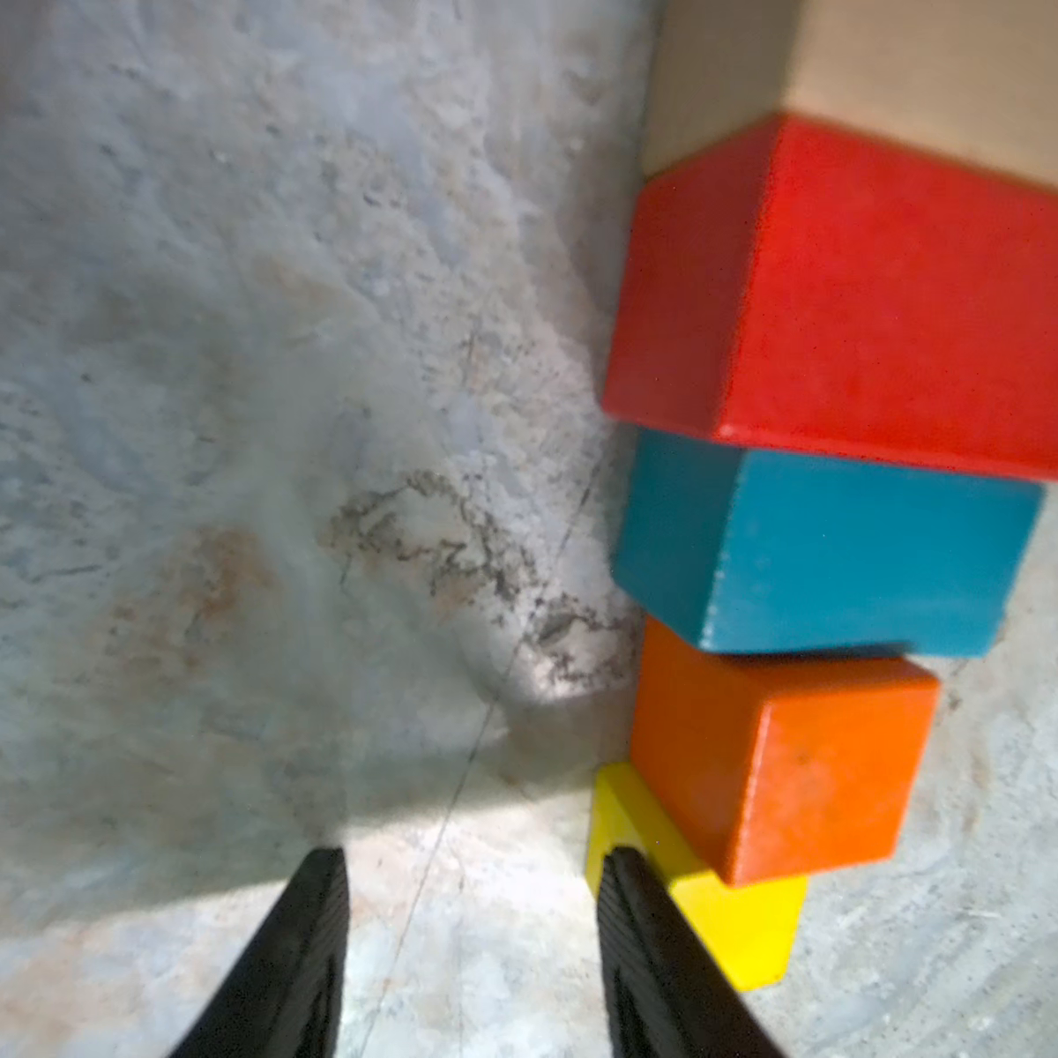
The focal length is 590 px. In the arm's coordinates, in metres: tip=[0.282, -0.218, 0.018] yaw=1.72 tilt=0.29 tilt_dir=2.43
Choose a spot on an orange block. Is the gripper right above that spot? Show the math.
Orange block: at (776, 747)
Spot straight below the gripper: (456, 829)
Offset right in the picture: about 0.036 m
Offset up in the picture: about 0.030 m
Picture right, in the arm's axes = (cos(yaw), sin(yaw)) = (cos(1.72), sin(1.72)) = (-0.149, 0.989)
Picture up, in the arm's axes = (-sin(yaw), cos(yaw)) = (-0.989, -0.149)
Move = offset right * picture right + offset up * picture up = 0.036 * (-0.149, 0.989) + 0.030 * (-0.989, -0.149) = (-0.035, 0.031) m
Target = tip + move = (0.282, -0.218) + (-0.035, 0.031) = (0.247, -0.187) m
Distance to move = sqrt((-0.035)^2 + 0.031^2) = 0.047 m
Lined up (within 0.02 m)? 0.047 >= 0.02, so no
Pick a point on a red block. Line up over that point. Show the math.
Red block: at (882, 302)
Spot straight below the gripper: (456, 829)
Offset right in the picture: about 0.040 m
Offset up in the picture: about 0.080 m
Picture right, in the arm's axes = (cos(yaw), sin(yaw)) = (cos(1.72), sin(1.72)) = (-0.149, 0.989)
Picture up, in the arm's axes = (-sin(yaw), cos(yaw)) = (-0.989, -0.149)
Move = offset right * picture right + offset up * picture up = 0.040 * (-0.149, 0.989) + 0.080 * (-0.989, -0.149) = (-0.085, 0.028) m
Target = tip + move = (0.282, -0.218) + (-0.085, 0.028) = (0.197, -0.190) m
Distance to move = sqrt((-0.085)^2 + 0.028^2) = 0.089 m
Lined up before moving (within 0.02 m)? 0.089 >= 0.02, so no
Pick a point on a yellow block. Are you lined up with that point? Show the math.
Yellow block: at (741, 920)
Spot straight below the gripper: (456, 829)
Offset right in the picture: about 0.041 m
Offset up in the picture: about -0.004 m
Picture right, in the arm's axes = (cos(yaw), sin(yaw)) = (cos(1.72), sin(1.72)) = (-0.149, 0.989)
Picture up, in the arm's axes = (-sin(yaw), cos(yaw)) = (-0.989, -0.149)
Move = offset right * picture right + offset up * picture up = 0.041 * (-0.149, 0.989) + (-0.004) * (-0.989, -0.149) = (-0.002, 0.041) m
Target = tip + move = (0.282, -0.218) + (-0.002, 0.041) = (0.280, -0.177) m
Distance to move = sqrt((-0.002)^2 + 0.041^2) = 0.041 m
Lined up (within 0.02 m)? 0.041 >= 0.02, so no
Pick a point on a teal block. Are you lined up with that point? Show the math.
Teal block: at (782, 553)
Spot straight below the gripper: (456, 829)
Offset right in the picture: about 0.036 m
Offset up in the picture: about 0.053 m
Picture right, in the arm's axes = (cos(yaw), sin(yaw)) = (cos(1.72), sin(1.72)) = (-0.149, 0.989)
Picture up, in the arm's axes = (-sin(yaw), cos(yaw)) = (-0.989, -0.149)
Move = offset right * picture right + offset up * picture up = 0.036 * (-0.149, 0.989) + 0.053 * (-0.989, -0.149) = (-0.058, 0.028) m
Target = tip + move = (0.282, -0.218) + (-0.058, 0.028) = (0.224, -0.190) m
Distance to move = sqrt((-0.058)^2 + 0.028^2) = 0.064 m
Lined up (within 0.02 m)? 0.064 >= 0.02, so no
